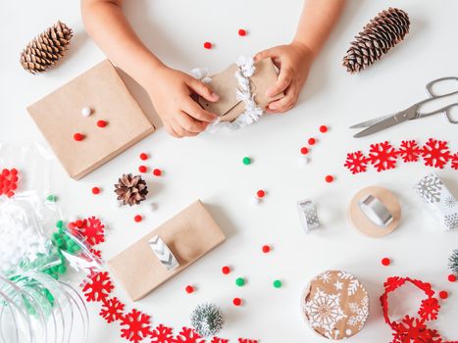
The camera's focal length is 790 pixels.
**Does the gap between the lens and the red felt snowflake located at (97, 286) exceed 200 centimetres?**
No.

**Find the depth of point (91, 229). Round it.**
102 centimetres.

**What distance is the round kraft gift box located at (366, 220) from the camera at? Round it.**
102 centimetres.

